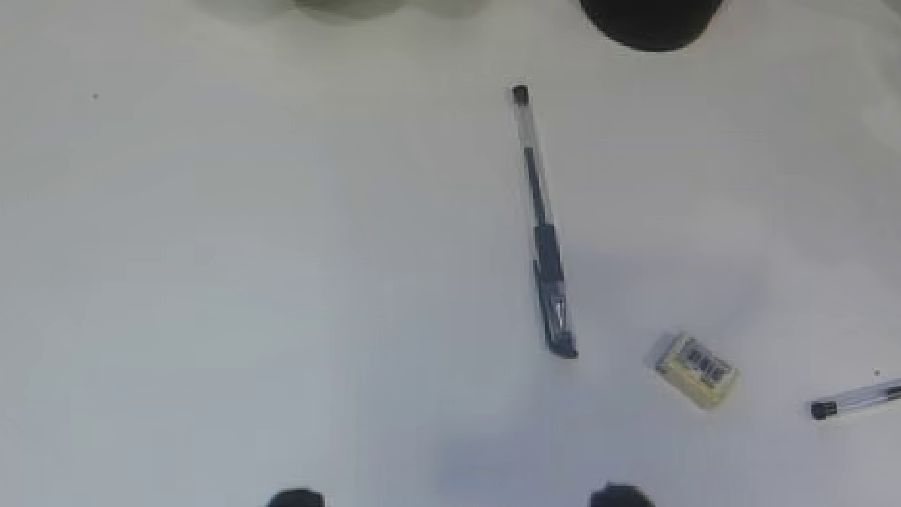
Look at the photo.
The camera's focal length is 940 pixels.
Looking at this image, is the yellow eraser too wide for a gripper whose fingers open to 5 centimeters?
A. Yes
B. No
B
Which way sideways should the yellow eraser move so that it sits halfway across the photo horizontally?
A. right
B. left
B
